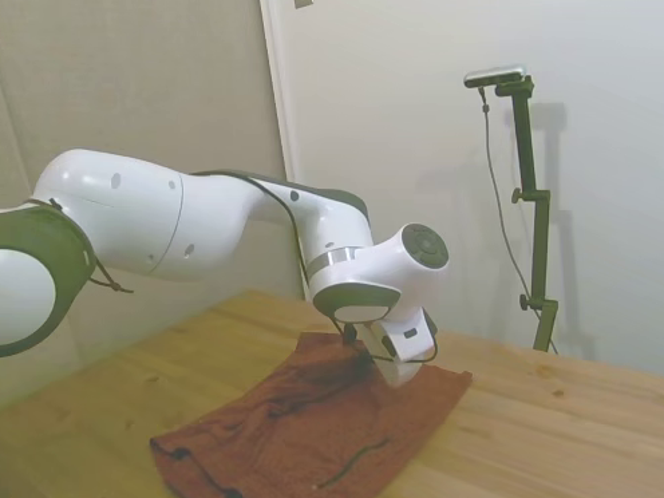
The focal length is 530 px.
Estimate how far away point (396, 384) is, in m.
0.776
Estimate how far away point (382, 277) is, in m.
0.639
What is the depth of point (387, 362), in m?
0.783
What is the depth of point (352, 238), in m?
0.666
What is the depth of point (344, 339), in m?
0.907
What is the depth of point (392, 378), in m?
0.780
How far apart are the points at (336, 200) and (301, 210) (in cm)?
5.4
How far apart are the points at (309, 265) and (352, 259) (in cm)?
5.9
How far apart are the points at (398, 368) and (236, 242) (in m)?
0.351
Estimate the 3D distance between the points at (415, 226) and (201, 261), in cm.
28.6
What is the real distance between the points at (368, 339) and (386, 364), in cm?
4.8
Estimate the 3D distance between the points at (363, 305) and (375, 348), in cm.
19.4
